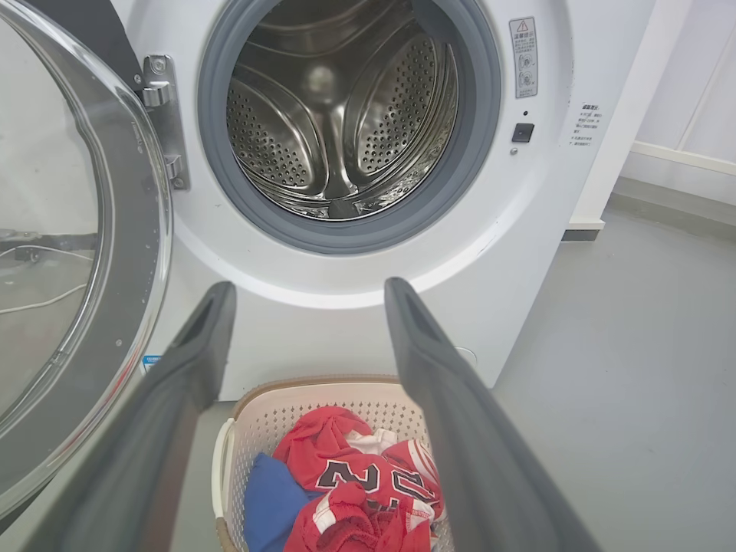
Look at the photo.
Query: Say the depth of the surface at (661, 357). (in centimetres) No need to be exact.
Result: Approximately 90 cm.
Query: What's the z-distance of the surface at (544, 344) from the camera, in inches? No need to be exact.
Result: About 35 in from the camera.
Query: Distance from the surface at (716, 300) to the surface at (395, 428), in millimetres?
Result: approx 1070 mm
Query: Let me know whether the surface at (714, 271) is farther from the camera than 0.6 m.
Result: Yep
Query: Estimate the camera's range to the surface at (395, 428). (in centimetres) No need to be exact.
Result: Roughly 60 cm.
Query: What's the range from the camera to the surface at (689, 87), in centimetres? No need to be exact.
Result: It's 156 cm away.
